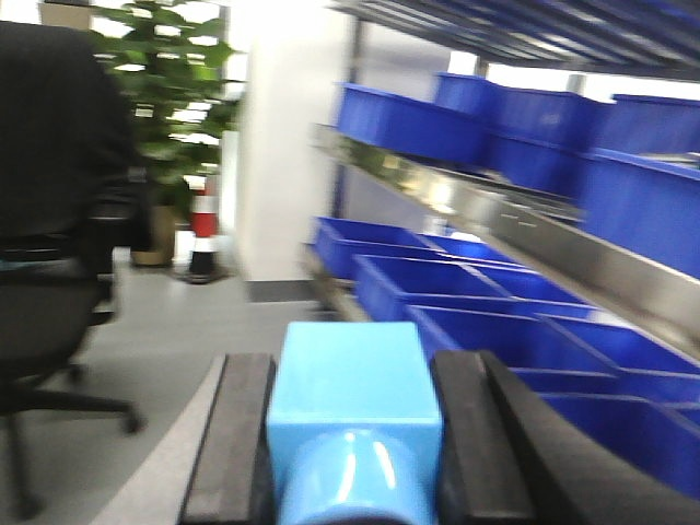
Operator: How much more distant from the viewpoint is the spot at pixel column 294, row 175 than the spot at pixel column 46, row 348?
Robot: 3.8 feet
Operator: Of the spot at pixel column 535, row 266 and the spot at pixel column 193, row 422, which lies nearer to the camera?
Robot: the spot at pixel column 193, row 422
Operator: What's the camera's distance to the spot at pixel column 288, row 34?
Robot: 7.9 feet
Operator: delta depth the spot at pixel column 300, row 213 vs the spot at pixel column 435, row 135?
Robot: 3.3 feet
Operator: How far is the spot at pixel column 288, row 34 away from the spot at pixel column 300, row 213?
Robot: 2.7 feet
